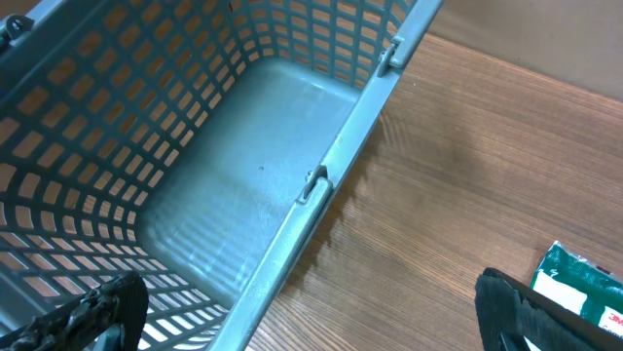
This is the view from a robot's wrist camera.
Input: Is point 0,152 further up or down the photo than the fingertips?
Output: up
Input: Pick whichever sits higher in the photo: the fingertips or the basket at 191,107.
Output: the basket at 191,107
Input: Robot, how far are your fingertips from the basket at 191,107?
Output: about 0.413 metres
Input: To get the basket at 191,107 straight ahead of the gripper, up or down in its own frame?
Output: down
